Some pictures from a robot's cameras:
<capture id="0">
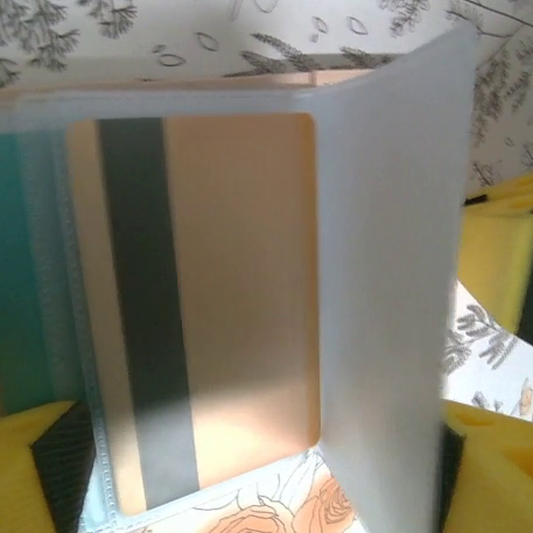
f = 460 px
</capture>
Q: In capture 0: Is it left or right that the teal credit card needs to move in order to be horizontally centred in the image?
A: right
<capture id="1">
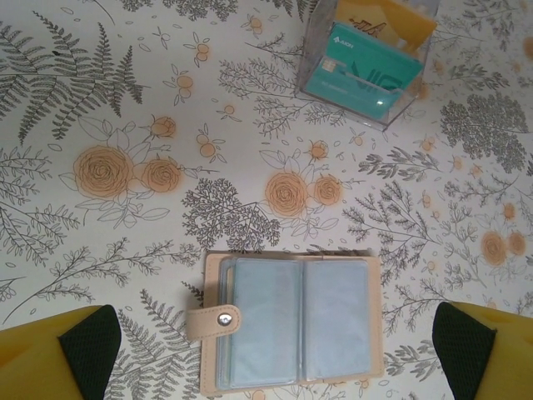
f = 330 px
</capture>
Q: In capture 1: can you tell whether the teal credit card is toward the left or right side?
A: right
